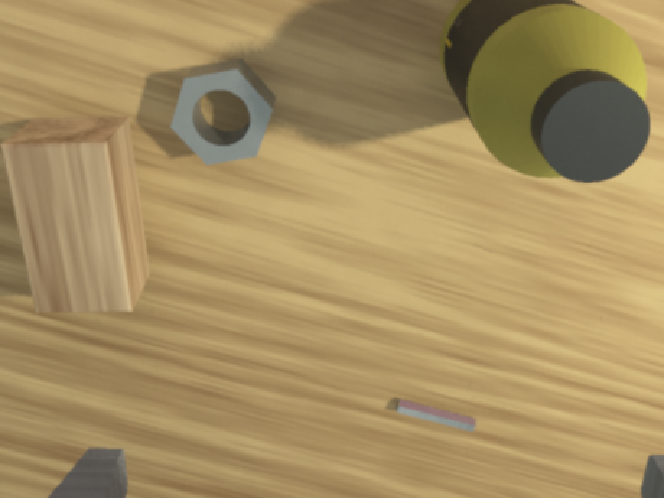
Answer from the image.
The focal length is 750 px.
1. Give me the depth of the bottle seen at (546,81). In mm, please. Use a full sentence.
Relative to the camera, the bottle seen at (546,81) sits at a depth of 220 mm.
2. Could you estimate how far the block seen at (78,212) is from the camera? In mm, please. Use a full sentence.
The depth of the block seen at (78,212) is 312 mm.
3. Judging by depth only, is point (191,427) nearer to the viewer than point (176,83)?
No.
